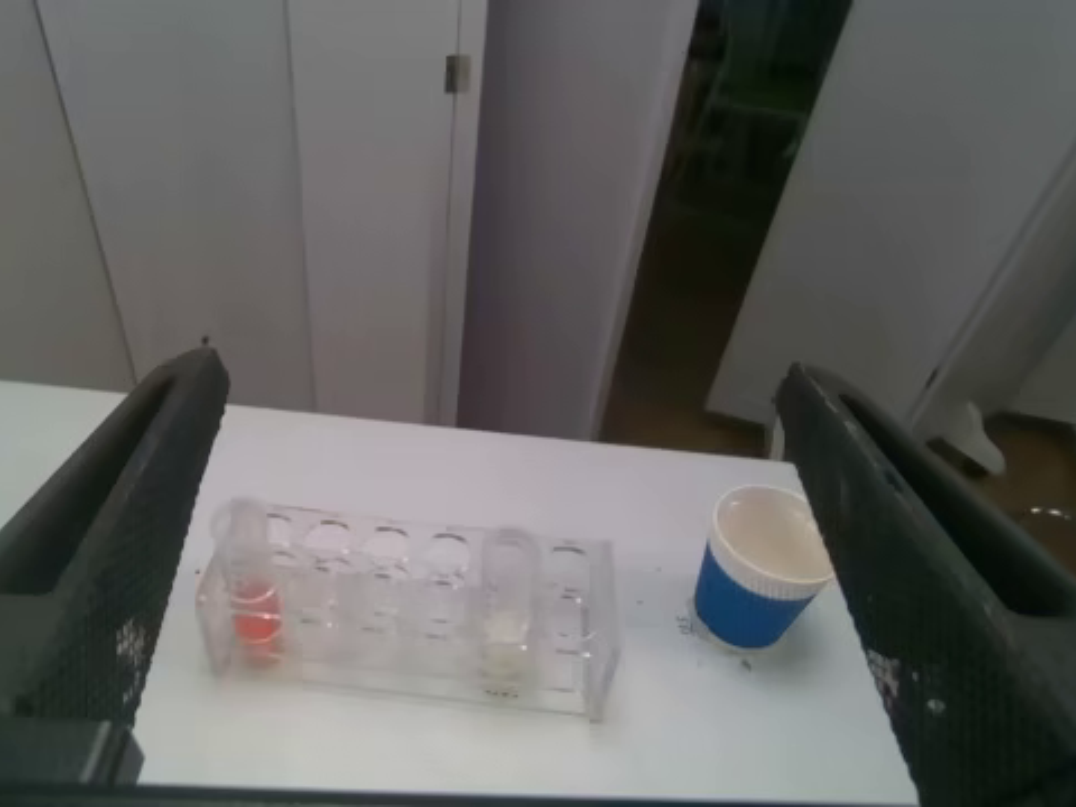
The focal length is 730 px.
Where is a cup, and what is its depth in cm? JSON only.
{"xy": [767, 572], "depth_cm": 40.7}
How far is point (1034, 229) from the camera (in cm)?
122.2
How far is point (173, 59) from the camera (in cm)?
113.9
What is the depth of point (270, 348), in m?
1.475
